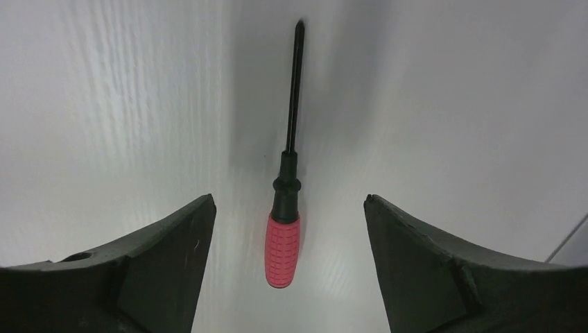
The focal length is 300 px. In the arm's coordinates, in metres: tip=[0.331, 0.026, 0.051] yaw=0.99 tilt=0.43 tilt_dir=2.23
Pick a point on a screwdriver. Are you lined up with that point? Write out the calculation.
Screwdriver: at (282, 232)
Where the gripper would land: (281, 169)
Gap right in the picture ≈ -0.001 m
Gap up in the picture ≈ -0.040 m
Picture right, in the arm's axes = (cos(yaw), sin(yaw)) = (cos(0.99), sin(0.99)) = (0.549, 0.836)
Picture up, in the arm's axes = (-sin(yaw), cos(yaw)) = (-0.836, 0.549)
Move = gap right × picture right + gap up × picture up = -0.001 × (0.549, 0.836) + (-0.040) × (-0.836, 0.549) = (0.033, -0.023) m
Goal = tip + move = (0.331, 0.026) + (0.033, -0.023) = (0.364, 0.003) m
Distance to move = √(0.033² + (-0.023)²) = 0.040 m
Lined up (within 0.02 m)? 0.040 ≥ 0.02, so no
